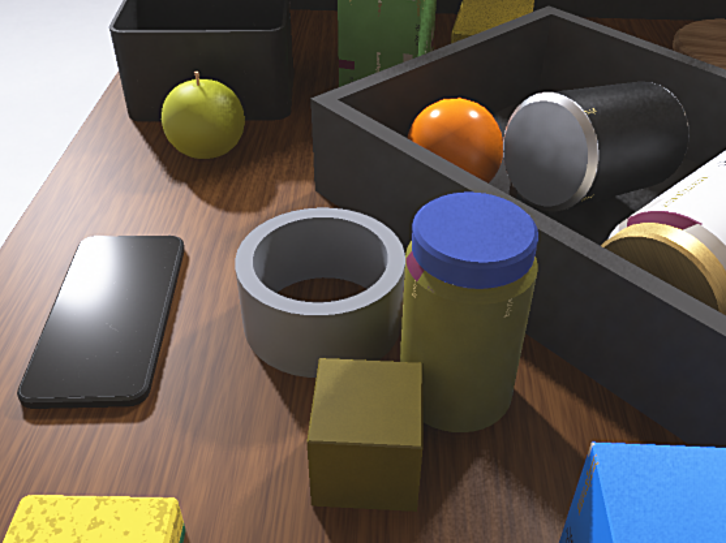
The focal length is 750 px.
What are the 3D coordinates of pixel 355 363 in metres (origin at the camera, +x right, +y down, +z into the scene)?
(-0.004, 0.044, 0.359)

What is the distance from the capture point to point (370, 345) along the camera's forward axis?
416mm

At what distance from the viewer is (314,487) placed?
1.136 ft

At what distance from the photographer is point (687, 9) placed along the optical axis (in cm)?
80.8

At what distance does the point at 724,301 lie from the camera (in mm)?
369

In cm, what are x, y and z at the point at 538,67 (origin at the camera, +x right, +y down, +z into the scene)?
(15.4, -17.9, 65.6)

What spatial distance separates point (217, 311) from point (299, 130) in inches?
8.75

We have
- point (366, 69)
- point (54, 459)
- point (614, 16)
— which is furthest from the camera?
point (614, 16)

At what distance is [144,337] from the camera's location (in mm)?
431

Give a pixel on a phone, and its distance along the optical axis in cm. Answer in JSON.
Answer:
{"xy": [104, 324], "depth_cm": 43.9}

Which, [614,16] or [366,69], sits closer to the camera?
[366,69]

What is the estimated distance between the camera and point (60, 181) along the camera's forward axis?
567 millimetres

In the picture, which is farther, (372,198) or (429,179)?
(372,198)

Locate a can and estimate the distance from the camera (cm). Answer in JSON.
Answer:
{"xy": [593, 143], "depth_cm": 44.0}

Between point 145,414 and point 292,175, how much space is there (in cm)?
23.9

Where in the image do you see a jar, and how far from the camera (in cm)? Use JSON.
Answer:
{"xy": [468, 306], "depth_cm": 32.7}

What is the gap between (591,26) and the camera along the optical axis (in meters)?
0.61

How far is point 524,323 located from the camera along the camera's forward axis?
0.35 meters

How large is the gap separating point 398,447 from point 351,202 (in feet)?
0.79

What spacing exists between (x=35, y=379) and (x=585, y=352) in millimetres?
299
